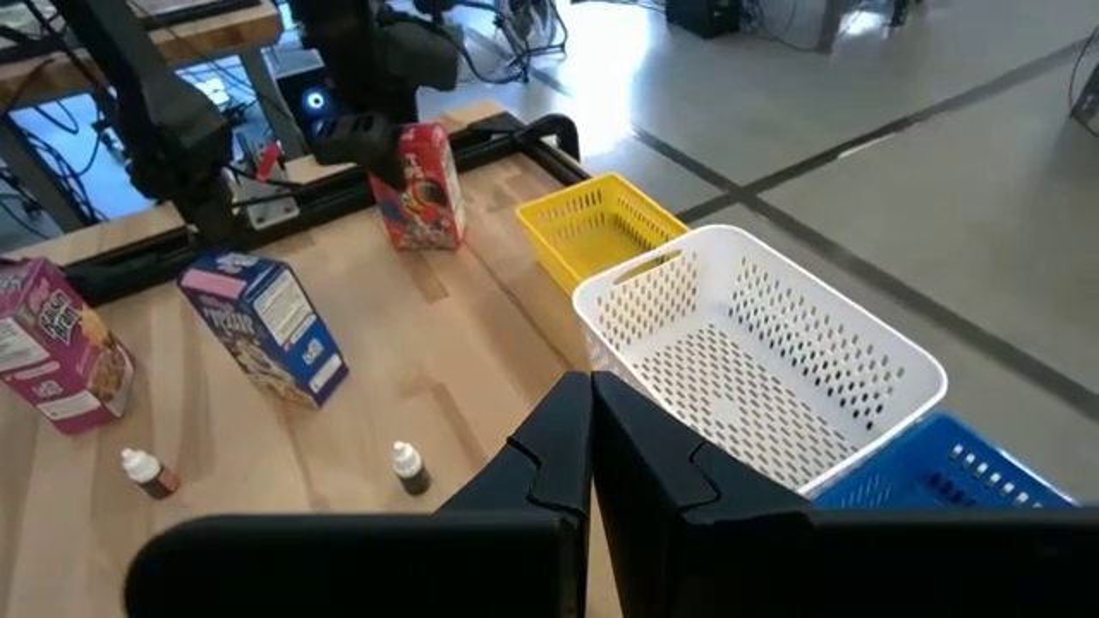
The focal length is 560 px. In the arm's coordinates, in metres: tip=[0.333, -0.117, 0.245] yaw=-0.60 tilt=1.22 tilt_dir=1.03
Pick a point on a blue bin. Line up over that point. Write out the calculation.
Blue bin: at (940, 466)
Spot straight below the gripper: below the image
Error right in the image ≈ 0.193 m
Error up in the image ≈ 0.118 m
Image right, in the arm's axes = (cos(yaw), sin(yaw)) = (cos(-0.60), sin(-0.60)) = (0.825, -0.565)
Image up, in the arm's axes = (-sin(yaw), cos(yaw)) = (0.565, 0.825)
Move = error right * image right + error up * image up = 0.193 * (0.825, -0.565) + 0.118 * (0.565, 0.825) = (0.226, -0.012) m
Target = tip + move = (0.333, -0.117) + (0.226, -0.012) = (0.559, -0.129) m
Length of the move = sqrt(0.226^2 + (-0.012)^2) = 0.226 m
Lined up before moving (within 0.02 m)? 0.226 >= 0.02, so no
